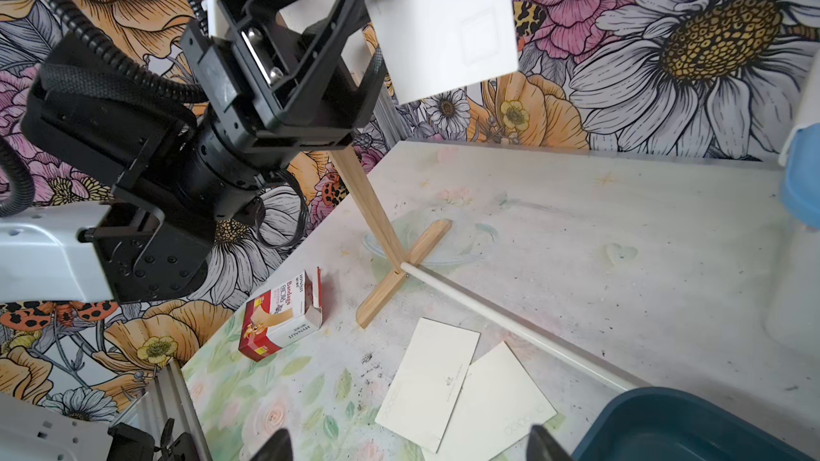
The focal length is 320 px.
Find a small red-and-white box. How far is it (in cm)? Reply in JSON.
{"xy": [285, 312], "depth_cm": 54.1}
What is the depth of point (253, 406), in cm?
50.1
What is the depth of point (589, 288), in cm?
39.8
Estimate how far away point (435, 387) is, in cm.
39.9
